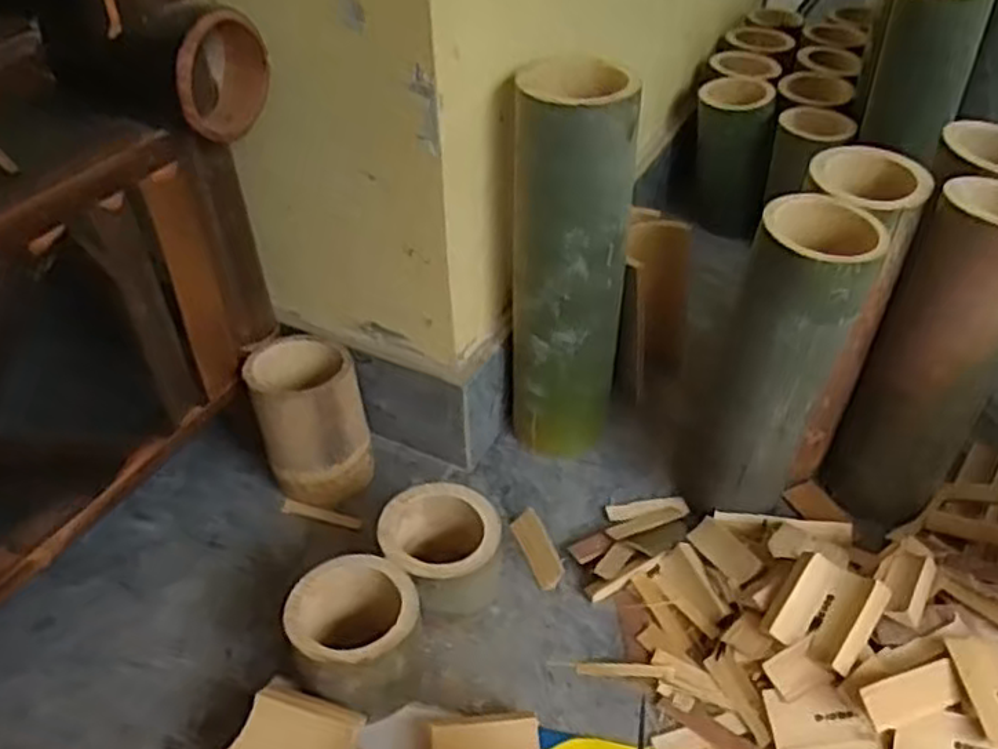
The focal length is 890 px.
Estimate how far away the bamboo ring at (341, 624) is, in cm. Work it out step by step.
Endpoints: (365, 553), (365, 714)
Real span ~ 11.3 cm
Span in the image = 714 - 553 = 161 px
Distance from the camera = focal length * real span / span in the image = 890 * 11.3 / 161 = 62.5 cm
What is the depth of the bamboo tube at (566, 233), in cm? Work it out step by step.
Endpoints: (576, 56), (571, 455)
Real span ~ 33.2 cm
Span in the image = sqrt((576 - 571)**2 + (455 - 56)**2) = 399 px
Distance from the camera = focal length * real span / span in the image = 890 * 33.2 / 399 = 74.1 cm
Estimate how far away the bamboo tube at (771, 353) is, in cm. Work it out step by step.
Endpoints: (836, 198), (731, 512)
Real span ~ 25.6 cm
Span in the image = sqrt((836 - 731)**2 + (512 - 198)**2) = 331 px
Distance from the camera = focal length * real span / span in the image = 890 * 25.6 / 331 = 68.8 cm
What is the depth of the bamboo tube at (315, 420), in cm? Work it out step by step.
Endpoints: (283, 336), (335, 507)
Real span ~ 15.3 cm
Span in the image = sqrt((335 - 283)**2 + (507 - 336)**2) = 179 px
Distance from the camera = focal length * real span / span in the image = 890 * 15.3 / 179 = 76.1 cm
